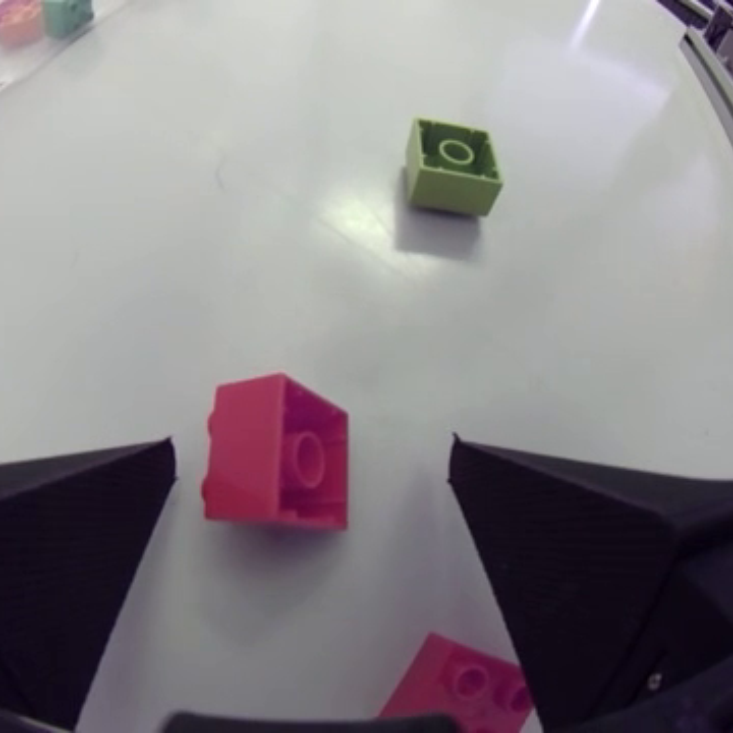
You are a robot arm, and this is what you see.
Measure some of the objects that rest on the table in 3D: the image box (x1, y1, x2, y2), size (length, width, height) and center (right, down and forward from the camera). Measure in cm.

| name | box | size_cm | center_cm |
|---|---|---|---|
| pink toy block | [202, 375, 348, 529] | [3.1, 2.9, 3.8] | [-2.0, 2.4, 10.6] |

